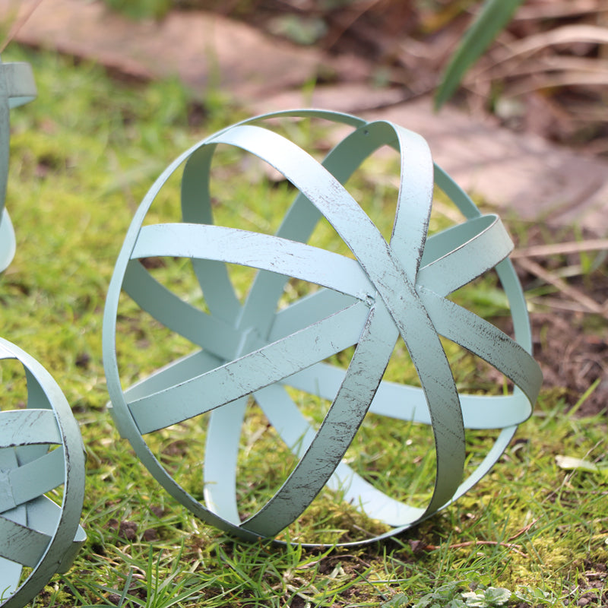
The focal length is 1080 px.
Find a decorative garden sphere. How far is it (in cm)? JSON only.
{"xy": [316, 329], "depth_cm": 55.9}
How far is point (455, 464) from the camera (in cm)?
58.3
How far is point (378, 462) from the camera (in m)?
0.724
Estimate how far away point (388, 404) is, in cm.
71.0
